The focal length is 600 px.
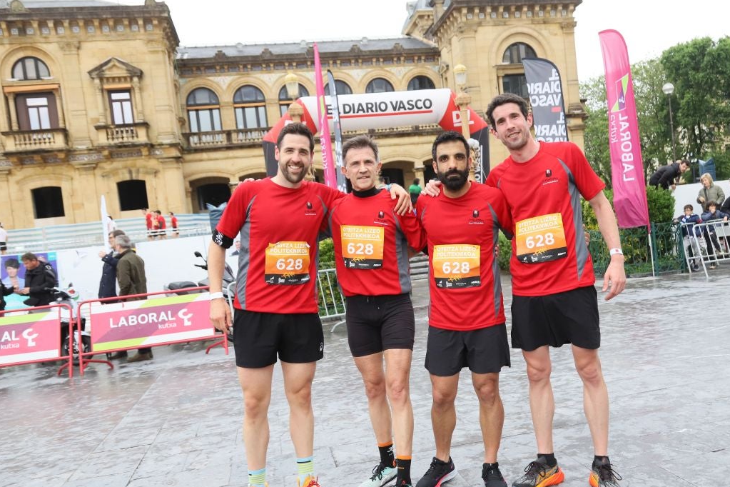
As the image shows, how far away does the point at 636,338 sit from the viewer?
6744mm

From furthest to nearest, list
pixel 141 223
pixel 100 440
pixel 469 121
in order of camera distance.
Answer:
pixel 141 223 → pixel 469 121 → pixel 100 440

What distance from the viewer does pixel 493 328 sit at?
11.0ft

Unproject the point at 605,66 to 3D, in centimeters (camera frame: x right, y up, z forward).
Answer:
(467, 343, 1156)

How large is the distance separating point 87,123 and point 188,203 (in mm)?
5845

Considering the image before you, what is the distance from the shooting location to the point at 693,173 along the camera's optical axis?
116 feet

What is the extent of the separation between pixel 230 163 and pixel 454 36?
45.0 ft

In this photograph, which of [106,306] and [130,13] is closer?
[106,306]

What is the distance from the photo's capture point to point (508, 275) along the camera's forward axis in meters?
16.3

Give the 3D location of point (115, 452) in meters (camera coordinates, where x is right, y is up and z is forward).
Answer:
(-1.99, -1.67, 4.90)

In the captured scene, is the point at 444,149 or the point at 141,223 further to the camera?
the point at 141,223

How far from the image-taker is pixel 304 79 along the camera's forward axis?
3383 centimetres

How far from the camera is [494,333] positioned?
3.33m

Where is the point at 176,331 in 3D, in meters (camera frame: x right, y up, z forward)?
(-2.93, -1.38, 9.57)

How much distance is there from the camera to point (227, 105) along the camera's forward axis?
33420 millimetres

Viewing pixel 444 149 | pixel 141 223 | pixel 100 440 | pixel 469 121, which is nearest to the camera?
pixel 444 149

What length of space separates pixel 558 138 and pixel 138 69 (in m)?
22.7

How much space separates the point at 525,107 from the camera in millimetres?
3489

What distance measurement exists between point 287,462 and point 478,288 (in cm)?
188

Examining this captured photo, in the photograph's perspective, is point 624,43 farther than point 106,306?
Yes

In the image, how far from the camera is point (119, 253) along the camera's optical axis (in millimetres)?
10593

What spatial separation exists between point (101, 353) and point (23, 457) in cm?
445

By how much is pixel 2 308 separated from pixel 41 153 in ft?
67.4
